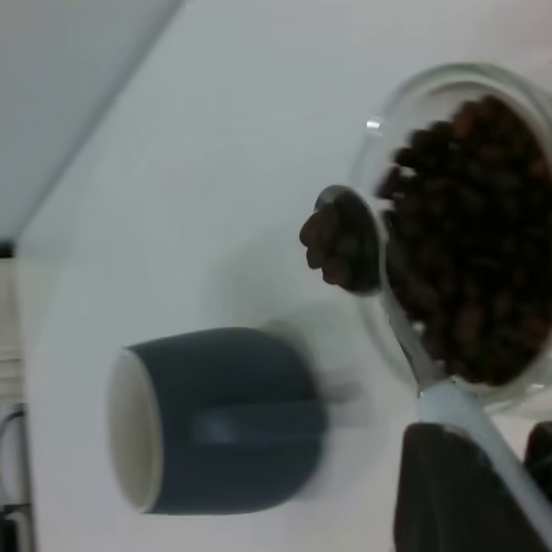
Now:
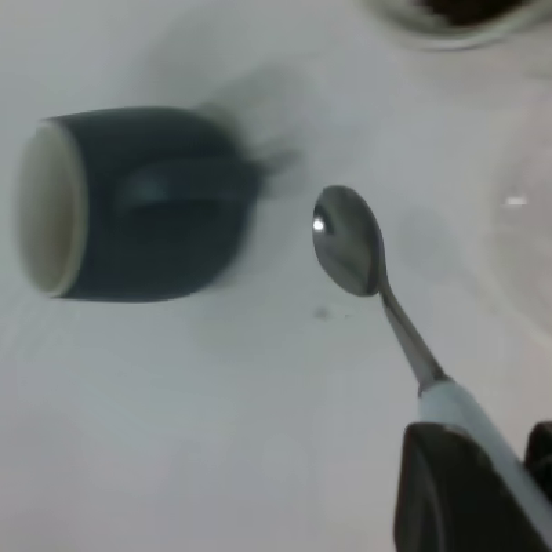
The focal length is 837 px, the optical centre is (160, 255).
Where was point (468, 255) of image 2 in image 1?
hidden
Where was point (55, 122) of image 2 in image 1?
[134, 351]
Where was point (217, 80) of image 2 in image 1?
[291, 300]
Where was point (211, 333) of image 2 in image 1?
[292, 541]
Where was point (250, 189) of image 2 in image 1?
[313, 428]
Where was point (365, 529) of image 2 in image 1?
out of view
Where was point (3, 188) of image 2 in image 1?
[113, 350]
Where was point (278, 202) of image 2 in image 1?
[346, 429]
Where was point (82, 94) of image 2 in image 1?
[178, 282]
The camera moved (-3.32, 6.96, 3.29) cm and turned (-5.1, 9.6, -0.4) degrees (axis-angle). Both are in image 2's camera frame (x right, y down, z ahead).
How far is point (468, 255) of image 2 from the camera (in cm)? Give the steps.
Match in image 1: hidden, so can't triangulate
Depth by eye ~ 28.9 cm
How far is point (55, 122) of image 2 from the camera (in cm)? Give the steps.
Match in image 1: (134, 351)
Lens distortion: small
With the camera's turn undone = (134, 351) rotated by (5.1, -9.6, 0.4) degrees = (-8, 276)
Disparity in y = 276 - 122 = 154 px
Pixels from centre = 276 - 255 = 21 px
Depth = (focal length * move down - pixels from centre * move ahead) / disparity = (837 * 6.96 - 21 * 3.29) / 154 = (5825.52 - 69.09) / 154 = 5756.43 / 154 = 37.4 cm
